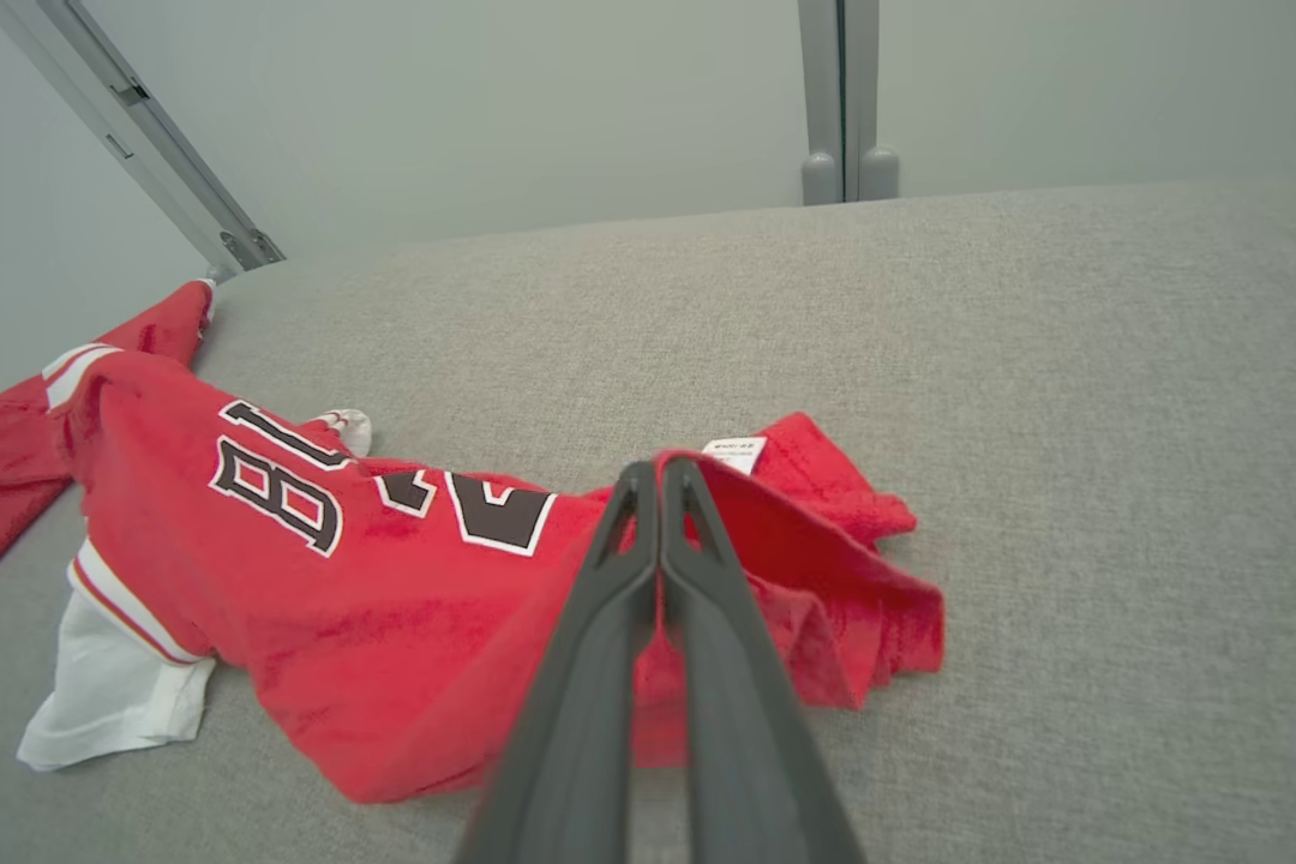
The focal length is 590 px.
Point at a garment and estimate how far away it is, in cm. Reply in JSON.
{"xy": [330, 568], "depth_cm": 22.3}
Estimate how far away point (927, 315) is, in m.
0.290
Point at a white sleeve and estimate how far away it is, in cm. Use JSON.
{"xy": [127, 700], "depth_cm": 25.7}
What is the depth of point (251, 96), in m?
0.840
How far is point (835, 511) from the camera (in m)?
0.207
